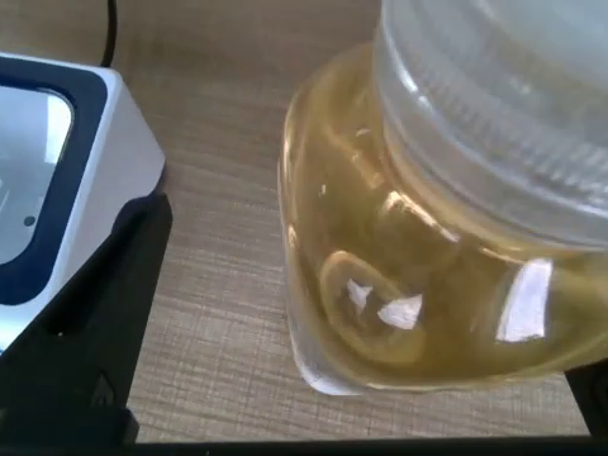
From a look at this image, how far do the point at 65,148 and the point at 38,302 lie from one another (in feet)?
0.212

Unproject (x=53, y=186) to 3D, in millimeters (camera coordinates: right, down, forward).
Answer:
(-103, -17, 168)

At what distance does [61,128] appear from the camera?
174mm

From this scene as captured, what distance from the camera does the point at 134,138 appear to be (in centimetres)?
19.9

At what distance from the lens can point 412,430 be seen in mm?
196

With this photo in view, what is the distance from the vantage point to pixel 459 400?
0.664 ft

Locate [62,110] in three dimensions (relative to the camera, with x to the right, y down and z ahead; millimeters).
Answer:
(-105, -51, 177)

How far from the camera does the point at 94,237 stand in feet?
0.578

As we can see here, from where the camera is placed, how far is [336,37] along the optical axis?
26.2 cm

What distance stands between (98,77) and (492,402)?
0.786 feet

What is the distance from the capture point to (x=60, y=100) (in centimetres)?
17.8

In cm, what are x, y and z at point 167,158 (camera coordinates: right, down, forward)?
(-7.7, -3.9, 23.3)

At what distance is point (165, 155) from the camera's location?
0.766ft

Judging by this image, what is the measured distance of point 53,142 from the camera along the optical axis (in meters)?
0.172
